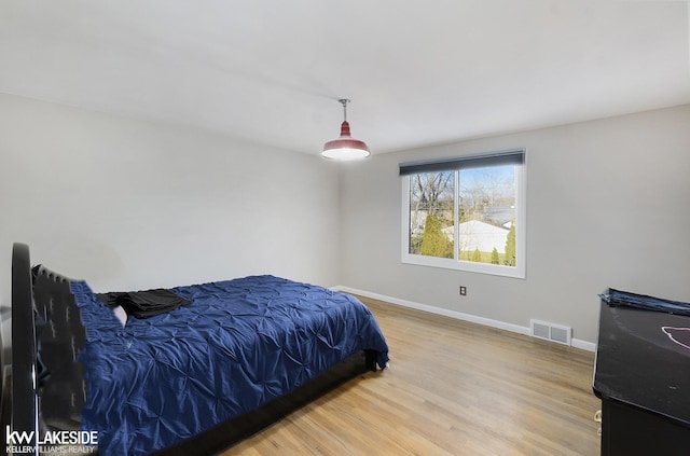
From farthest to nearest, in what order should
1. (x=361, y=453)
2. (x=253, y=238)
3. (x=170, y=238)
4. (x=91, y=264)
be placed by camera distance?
1. (x=253, y=238)
2. (x=170, y=238)
3. (x=91, y=264)
4. (x=361, y=453)

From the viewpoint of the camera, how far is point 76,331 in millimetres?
1104

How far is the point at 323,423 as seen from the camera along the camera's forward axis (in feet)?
6.57

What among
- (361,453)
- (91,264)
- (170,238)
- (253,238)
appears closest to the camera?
(361,453)

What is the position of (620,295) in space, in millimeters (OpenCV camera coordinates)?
(1939, 478, 2189)

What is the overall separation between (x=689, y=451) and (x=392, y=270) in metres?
3.70

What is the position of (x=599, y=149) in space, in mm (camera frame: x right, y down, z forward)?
(2383, -736, 2908)

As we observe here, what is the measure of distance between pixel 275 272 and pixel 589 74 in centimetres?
377

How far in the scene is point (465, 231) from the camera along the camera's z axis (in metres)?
3.95

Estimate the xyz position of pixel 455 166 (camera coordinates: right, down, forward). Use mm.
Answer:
(1357, -755, 3820)

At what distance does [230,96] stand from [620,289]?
3.80 metres

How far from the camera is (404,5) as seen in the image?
1411mm

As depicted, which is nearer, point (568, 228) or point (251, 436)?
point (251, 436)

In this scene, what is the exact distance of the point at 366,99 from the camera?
2506 millimetres

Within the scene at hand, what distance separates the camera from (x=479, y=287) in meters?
3.73

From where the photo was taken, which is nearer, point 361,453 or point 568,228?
point 361,453

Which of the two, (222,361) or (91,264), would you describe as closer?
(222,361)

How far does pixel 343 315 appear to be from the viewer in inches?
96.5

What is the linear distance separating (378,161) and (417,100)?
212 centimetres

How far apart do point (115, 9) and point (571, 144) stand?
3.67 meters

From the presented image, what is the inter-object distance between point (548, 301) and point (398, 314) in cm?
168

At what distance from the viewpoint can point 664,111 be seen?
2629mm

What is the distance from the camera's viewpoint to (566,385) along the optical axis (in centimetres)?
240
